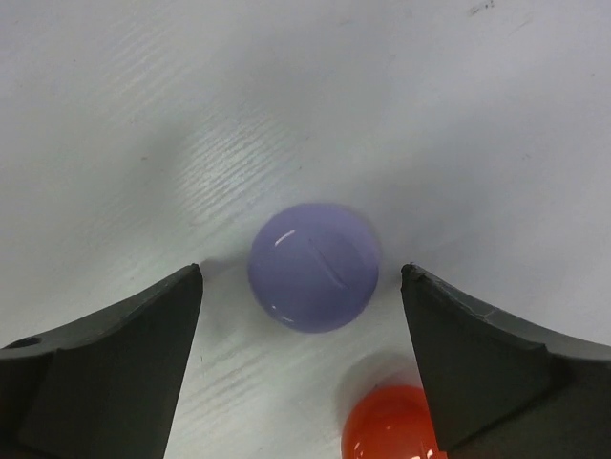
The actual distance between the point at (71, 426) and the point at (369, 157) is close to 12 cm.
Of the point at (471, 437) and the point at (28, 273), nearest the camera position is the point at (471, 437).
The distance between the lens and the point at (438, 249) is 15 cm.
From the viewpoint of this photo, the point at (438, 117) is 14 cm away.
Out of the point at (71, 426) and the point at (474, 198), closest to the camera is the point at (71, 426).
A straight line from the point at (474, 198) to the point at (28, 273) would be 18 cm long.
